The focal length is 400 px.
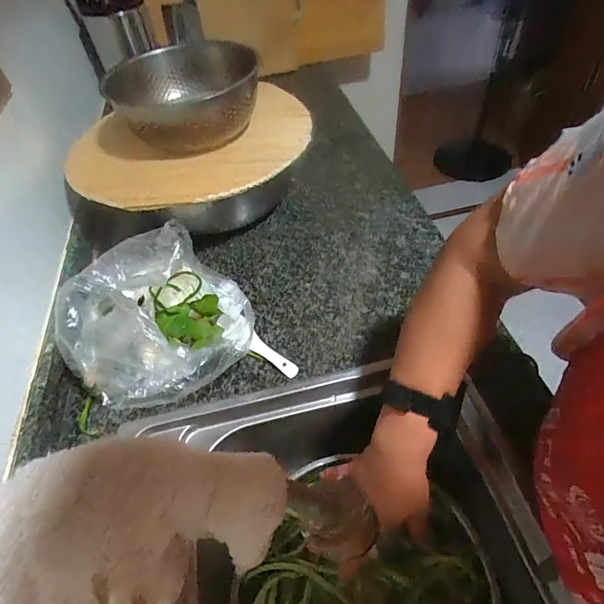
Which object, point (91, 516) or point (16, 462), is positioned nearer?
point (91, 516)

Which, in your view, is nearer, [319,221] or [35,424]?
[35,424]

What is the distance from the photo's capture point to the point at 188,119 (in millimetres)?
552

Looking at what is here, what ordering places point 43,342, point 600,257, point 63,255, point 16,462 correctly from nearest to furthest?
point 600,257, point 16,462, point 43,342, point 63,255

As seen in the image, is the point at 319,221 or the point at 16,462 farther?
the point at 319,221

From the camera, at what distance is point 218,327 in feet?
1.71

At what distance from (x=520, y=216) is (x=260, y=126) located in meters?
0.49

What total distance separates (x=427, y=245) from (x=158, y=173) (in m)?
0.42

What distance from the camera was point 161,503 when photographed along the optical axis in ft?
0.52

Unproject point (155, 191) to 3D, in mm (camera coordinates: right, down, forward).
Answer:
(-205, -156, 561)

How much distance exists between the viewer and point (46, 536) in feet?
0.48

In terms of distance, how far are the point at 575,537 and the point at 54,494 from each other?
1.133 feet

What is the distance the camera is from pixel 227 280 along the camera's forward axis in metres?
0.52

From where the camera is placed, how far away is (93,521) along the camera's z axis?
150mm

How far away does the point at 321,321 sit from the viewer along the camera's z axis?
0.56 m

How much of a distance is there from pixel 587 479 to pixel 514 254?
0.523 ft

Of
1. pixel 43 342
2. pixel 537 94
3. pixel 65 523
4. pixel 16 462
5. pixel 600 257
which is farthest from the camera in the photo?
pixel 537 94

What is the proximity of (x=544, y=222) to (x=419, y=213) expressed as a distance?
42.6 centimetres

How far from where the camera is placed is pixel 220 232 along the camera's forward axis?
26.14 inches

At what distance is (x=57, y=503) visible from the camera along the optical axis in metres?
0.15

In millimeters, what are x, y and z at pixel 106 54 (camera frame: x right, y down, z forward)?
(-422, -535, 868)

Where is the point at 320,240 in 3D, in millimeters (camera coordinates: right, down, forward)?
(31, -103, 665)

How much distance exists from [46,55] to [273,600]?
1.12 metres
